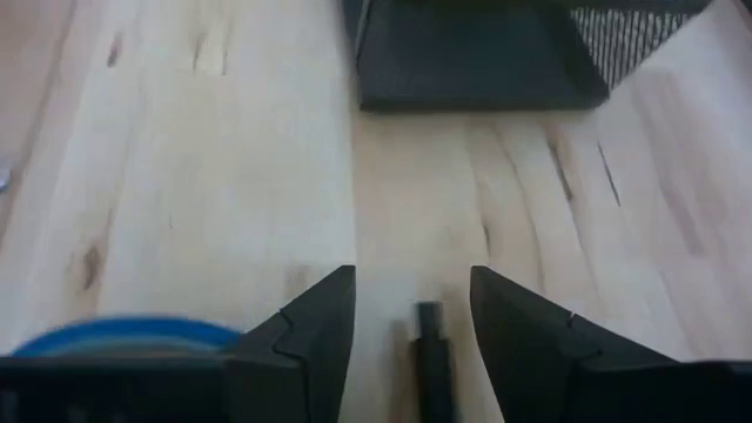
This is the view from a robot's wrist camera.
Question: Would moving right or moving left take the gripper away from the blue handle at pixel column 118, row 335?
Answer: right

Question: Moving the blue handle at pixel column 118, row 335 horizontally to reach the thin dark bar at pixel column 429, row 346: right or left?
Answer: right

Question: Looking at the photo, should the gripper move up or down to increase its distance from the thin dark bar at pixel column 429, row 346?
Answer: up

